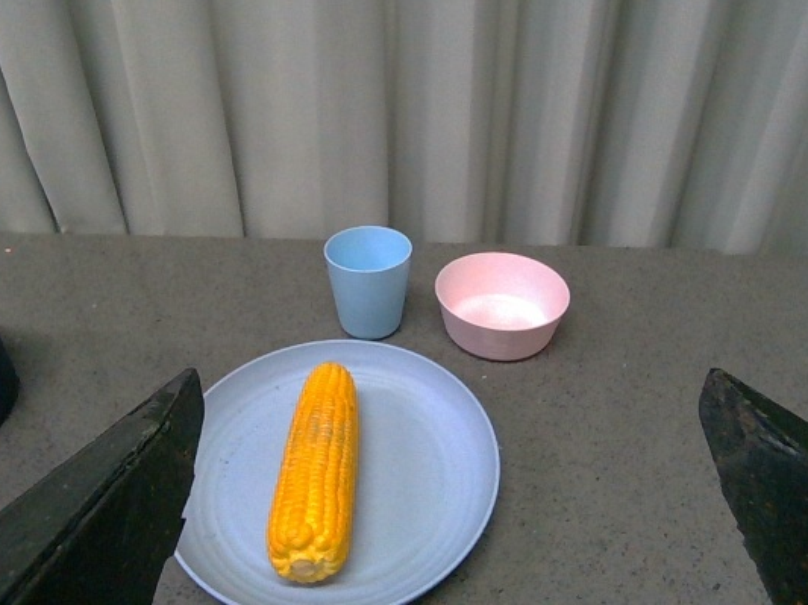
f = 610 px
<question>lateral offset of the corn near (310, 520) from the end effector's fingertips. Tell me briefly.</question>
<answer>2.1 inches to the left, roughly.</answer>
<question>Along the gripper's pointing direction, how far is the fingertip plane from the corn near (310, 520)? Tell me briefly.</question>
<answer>Close to 5.5 inches.</answer>
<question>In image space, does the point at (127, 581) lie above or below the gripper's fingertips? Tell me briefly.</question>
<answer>The point at (127, 581) appears below the gripper's fingertips in the photo.</answer>
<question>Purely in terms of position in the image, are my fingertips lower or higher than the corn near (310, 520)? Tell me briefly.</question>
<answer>In the image, the fingertips appear higher than the corn near (310, 520).</answer>
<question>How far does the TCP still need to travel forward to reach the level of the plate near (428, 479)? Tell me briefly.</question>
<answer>About 8.0 inches.</answer>
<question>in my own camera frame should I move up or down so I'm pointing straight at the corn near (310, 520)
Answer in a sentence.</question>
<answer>Move the hand down.</answer>
